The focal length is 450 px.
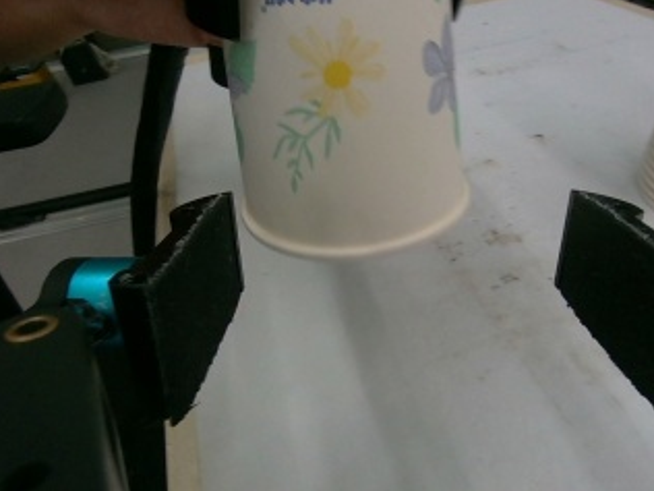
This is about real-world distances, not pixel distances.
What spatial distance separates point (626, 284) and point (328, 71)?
0.07 meters

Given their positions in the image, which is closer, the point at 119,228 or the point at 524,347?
the point at 524,347

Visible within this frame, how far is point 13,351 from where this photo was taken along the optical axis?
65 millimetres

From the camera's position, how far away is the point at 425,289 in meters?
0.23

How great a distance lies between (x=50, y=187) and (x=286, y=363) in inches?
64.22

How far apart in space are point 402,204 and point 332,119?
2.6 cm

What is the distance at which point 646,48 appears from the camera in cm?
39.9

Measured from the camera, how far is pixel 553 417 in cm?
17.2

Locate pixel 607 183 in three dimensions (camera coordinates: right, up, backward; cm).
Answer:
(17.7, 3.9, -26.9)

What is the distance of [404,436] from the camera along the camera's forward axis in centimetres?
17.7

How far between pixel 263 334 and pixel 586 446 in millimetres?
147

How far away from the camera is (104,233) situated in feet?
4.48

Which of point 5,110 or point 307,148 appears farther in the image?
point 5,110

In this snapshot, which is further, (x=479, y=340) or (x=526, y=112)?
(x=526, y=112)

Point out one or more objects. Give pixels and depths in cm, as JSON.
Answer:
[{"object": "cup", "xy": [346, 121], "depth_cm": 10.1}]

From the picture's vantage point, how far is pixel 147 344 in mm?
75

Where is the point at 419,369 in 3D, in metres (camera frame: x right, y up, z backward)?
(0.041, -0.055, -0.197)

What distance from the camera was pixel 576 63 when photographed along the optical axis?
1.300ft
